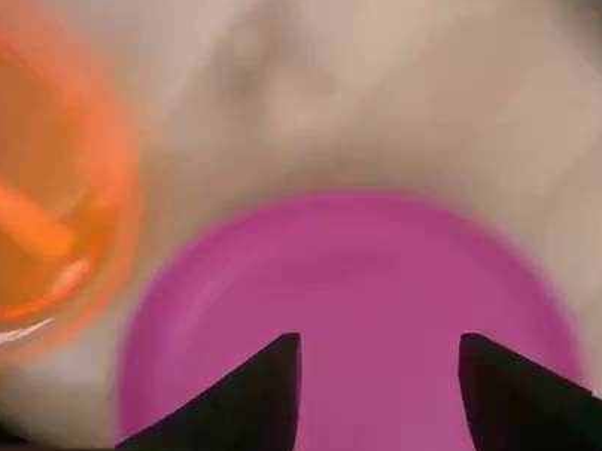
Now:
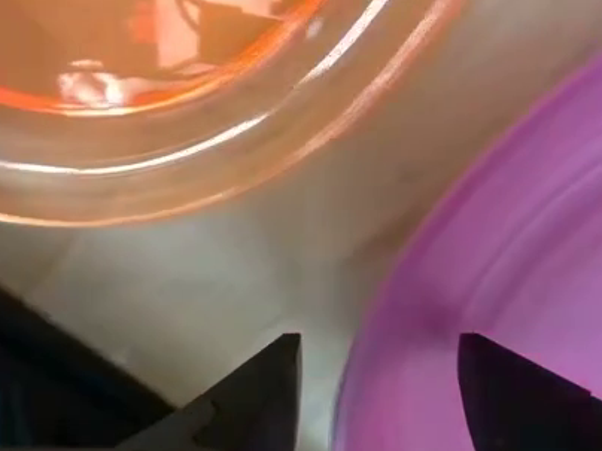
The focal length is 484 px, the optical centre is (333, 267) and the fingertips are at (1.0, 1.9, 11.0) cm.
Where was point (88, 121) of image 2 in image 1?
[12, 319]
